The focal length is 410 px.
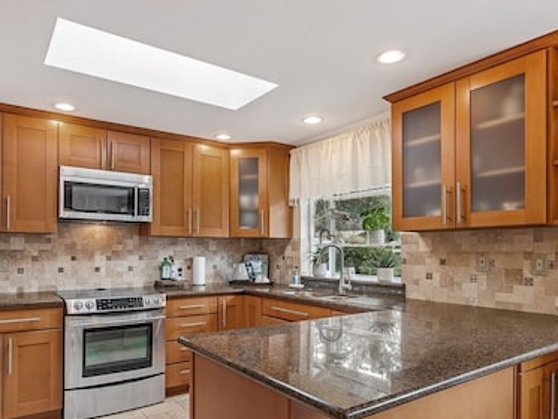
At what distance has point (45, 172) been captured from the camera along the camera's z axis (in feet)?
10.3

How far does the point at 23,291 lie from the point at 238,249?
7.25 feet

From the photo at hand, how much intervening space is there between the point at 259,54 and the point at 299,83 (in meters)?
0.49

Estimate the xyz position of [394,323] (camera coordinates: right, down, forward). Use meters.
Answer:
(0.56, 0.57, 2.03)

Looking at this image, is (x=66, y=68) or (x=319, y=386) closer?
(x=319, y=386)

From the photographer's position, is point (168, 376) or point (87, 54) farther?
point (168, 376)

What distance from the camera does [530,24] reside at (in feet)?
7.13

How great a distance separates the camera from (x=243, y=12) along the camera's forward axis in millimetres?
1949

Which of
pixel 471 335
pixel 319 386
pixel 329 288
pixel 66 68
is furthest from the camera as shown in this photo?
pixel 329 288

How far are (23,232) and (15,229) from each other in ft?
0.34

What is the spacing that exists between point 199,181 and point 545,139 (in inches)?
109

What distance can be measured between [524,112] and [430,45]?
24.2 inches

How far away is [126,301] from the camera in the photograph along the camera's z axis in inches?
121

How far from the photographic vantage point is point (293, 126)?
376 cm

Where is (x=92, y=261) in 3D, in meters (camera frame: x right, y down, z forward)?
(-1.74, 0.48, 3.61)

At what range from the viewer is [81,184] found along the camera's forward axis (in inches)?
129

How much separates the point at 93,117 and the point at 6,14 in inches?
59.5

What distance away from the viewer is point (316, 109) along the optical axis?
3328 millimetres

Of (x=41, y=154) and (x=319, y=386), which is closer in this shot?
(x=319, y=386)

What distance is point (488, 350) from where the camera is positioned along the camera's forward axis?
59.6 inches

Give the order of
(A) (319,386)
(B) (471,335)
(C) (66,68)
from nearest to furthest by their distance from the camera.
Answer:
1. (A) (319,386)
2. (B) (471,335)
3. (C) (66,68)

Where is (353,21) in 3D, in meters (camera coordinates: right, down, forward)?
(0.34, -0.88, 2.07)

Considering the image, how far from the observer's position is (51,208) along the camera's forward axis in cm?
315
